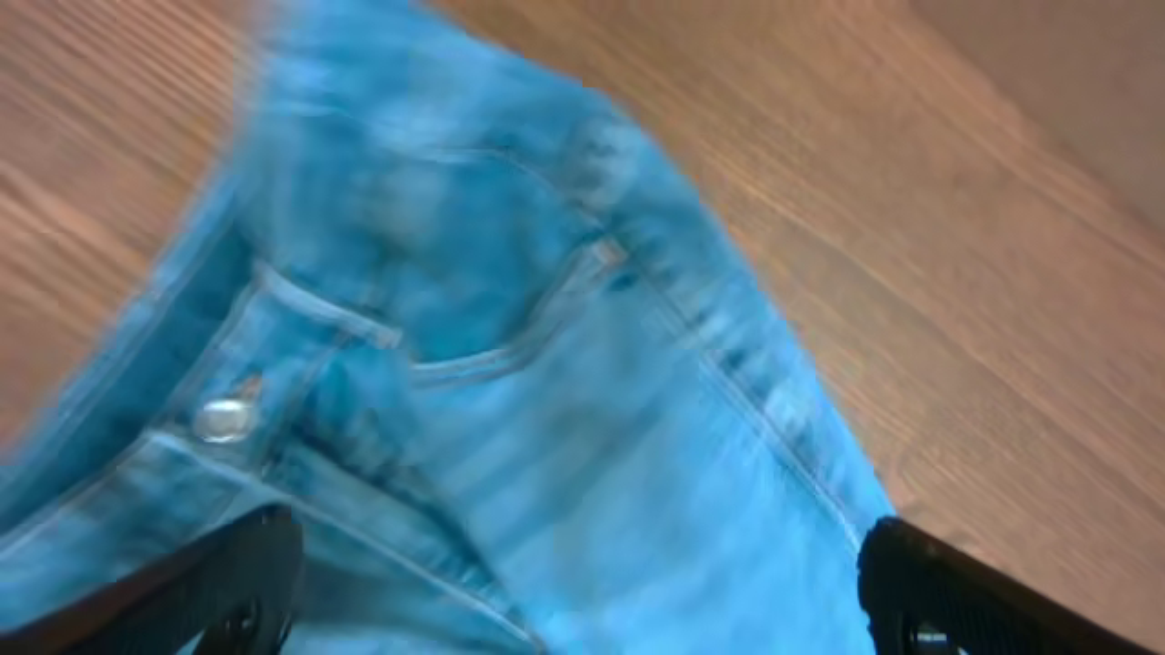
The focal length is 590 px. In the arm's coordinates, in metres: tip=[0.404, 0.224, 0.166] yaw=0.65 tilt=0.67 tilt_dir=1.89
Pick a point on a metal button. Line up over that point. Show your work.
Metal button: pixel (224, 419)
Where the gripper would land: (484, 471)
Offset right in the picture ≈ -0.103 m
Offset up in the picture ≈ 0.020 m
Picture right, in the arm's axes = (cos(yaw), sin(yaw)) = (cos(0.65), sin(0.65)) = (0.796, 0.605)
Picture up, in the arm's axes = (-sin(yaw), cos(yaw)) = (-0.605, 0.796)
Move = offset right × picture right + offset up × picture up = -0.103 × (0.796, 0.605) + 0.020 × (-0.605, 0.796) = (-0.094, -0.046) m
Goal = tip + move = (0.404, 0.224) + (-0.094, -0.046) = (0.310, 0.178) m
Distance to move = √((-0.094)² + (-0.046)²) = 0.105 m
Lined up already (within 0.02 m)? 0.105 ≥ 0.02, so no
